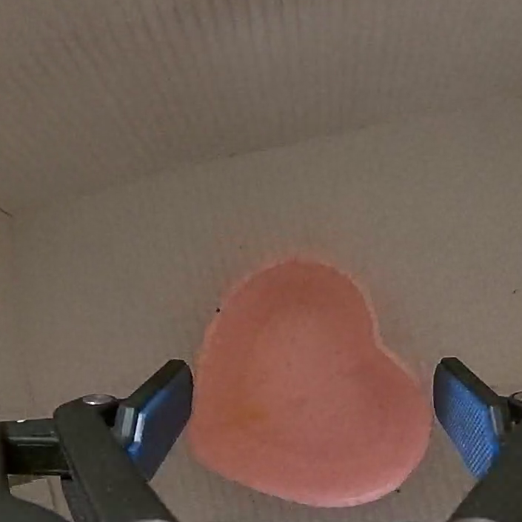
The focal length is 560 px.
**What camera-frame translation would place the pink heart-shaped dish @ (309, 386) exactly where the white cardboard box @ (291, 41) is (left/right, up/down, forward/back)?**
Left by 0.005 meters / up by 0.099 meters / back by 0.007 meters

**In terms of width, is the pink heart-shaped dish @ (309, 386) larger than 0.035 meters?**
Yes

